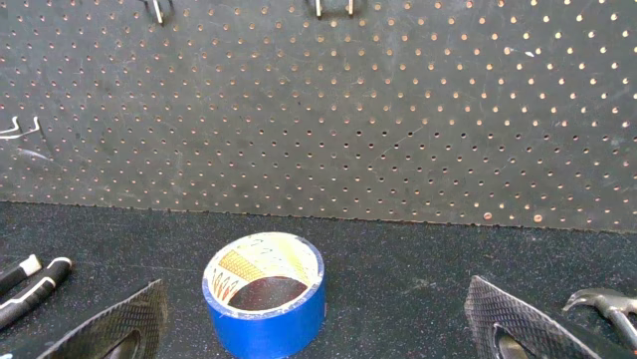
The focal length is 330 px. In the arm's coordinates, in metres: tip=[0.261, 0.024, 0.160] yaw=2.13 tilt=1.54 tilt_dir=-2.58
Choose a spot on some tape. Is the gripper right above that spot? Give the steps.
Tape: pixel (265, 295)
Where the gripper would land: below the image
Gap right in the image ≈ -0.053 m
Gap up in the image ≈ 0.128 m
Image right, in the arm's axes = (cos(yaw), sin(yaw)) = (cos(2.13), sin(2.13)) = (-0.531, 0.848)
Image up, in the arm's axes = (-sin(yaw), cos(yaw)) = (-0.848, -0.531)
Move = gap right × image right + gap up × image up = -0.053 × (-0.531, 0.848) + 0.128 × (-0.848, -0.531) = (-0.080, -0.113) m
Target = tip + move = (0.261, 0.024) + (-0.080, -0.113) = (0.181, -0.089) m
Length of the move = √((-0.080)² + (-0.113)²) = 0.138 m
Lined up (within 0.02 m)? 0.138 ≥ 0.02, so no
